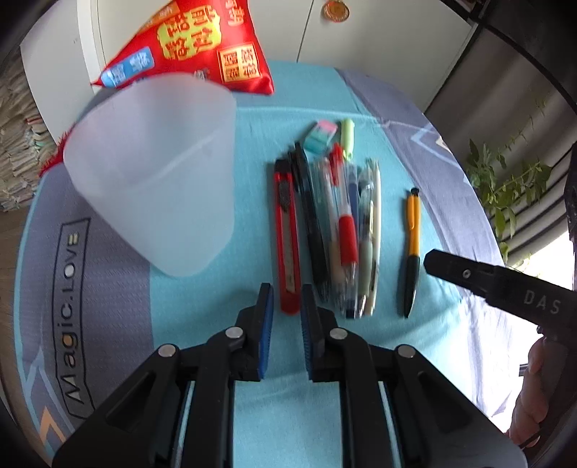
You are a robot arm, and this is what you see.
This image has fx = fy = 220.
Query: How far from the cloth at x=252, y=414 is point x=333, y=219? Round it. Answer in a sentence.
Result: It's about 14 cm.
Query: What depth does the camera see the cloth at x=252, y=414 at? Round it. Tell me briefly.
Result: Close to 10 cm.
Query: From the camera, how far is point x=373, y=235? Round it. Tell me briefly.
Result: 16 cm from the camera.
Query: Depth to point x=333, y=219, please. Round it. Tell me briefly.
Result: 16 cm.
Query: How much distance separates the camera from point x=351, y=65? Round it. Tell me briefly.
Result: Maybe 48 cm.
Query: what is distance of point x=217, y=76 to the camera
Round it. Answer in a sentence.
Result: That's 18 cm.
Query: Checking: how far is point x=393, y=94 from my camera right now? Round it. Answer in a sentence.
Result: Its depth is about 32 cm.
